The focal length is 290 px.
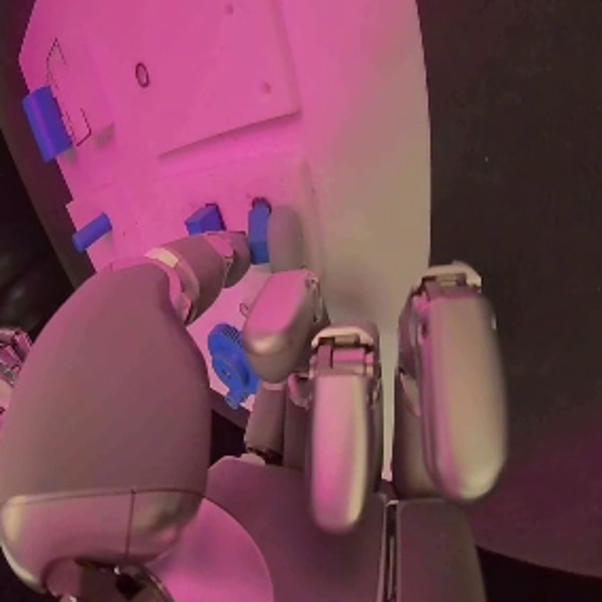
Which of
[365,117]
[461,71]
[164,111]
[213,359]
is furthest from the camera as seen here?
[213,359]

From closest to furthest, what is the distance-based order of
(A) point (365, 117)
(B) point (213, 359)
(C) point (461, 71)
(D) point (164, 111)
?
1. (C) point (461, 71)
2. (A) point (365, 117)
3. (D) point (164, 111)
4. (B) point (213, 359)

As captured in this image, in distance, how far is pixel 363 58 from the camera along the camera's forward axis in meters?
0.094

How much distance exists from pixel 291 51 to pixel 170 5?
66mm

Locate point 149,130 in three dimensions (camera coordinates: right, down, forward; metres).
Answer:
(-0.092, -0.088, 0.151)

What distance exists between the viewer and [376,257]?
0.137 meters

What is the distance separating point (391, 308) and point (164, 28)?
0.164 metres

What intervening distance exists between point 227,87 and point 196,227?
64 mm

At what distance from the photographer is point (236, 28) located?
0.098 m

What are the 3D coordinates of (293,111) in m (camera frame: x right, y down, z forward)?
(-0.001, -0.064, 0.111)

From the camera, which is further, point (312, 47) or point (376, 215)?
point (376, 215)

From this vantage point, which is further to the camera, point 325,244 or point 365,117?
point 325,244

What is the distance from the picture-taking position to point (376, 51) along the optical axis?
3.58 inches

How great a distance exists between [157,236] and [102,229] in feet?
0.226

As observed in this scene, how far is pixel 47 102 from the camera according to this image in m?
0.179

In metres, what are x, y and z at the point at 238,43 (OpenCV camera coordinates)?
(-0.022, -0.088, 0.102)

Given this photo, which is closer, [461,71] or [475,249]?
[461,71]

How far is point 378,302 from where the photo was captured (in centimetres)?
15.0

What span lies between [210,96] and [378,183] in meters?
0.085

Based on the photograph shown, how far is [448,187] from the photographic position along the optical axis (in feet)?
0.349

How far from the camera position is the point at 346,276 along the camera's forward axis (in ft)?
0.496

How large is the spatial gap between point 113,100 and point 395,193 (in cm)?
19.8

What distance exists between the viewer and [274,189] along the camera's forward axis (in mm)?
136
